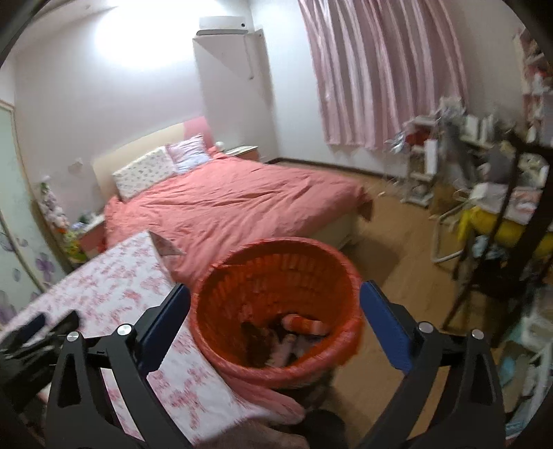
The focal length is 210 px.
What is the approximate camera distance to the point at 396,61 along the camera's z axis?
4.325 feet

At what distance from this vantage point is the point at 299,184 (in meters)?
1.227

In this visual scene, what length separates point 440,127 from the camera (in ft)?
3.768

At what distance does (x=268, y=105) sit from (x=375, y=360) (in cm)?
323.0

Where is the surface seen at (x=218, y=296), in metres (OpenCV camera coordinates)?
(-0.106, 0.132, 0.370)

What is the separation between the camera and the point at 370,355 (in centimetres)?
75.1

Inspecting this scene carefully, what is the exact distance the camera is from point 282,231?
887mm

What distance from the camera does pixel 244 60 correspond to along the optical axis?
2.325 m

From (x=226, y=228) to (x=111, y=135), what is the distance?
1.930 m

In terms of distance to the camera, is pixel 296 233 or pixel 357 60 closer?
pixel 296 233

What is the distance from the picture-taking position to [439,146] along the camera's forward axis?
1.189 metres

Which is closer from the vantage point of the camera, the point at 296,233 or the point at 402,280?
the point at 296,233

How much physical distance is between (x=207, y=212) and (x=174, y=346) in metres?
1.000

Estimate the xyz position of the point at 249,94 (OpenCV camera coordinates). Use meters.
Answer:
(-0.380, -1.837, 2.572)

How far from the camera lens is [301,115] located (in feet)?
8.435

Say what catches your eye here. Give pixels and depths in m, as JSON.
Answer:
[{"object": "table", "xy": [131, 297], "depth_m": 0.323}]

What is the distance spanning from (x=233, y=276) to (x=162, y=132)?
2263 mm

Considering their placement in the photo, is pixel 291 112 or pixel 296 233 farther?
pixel 291 112
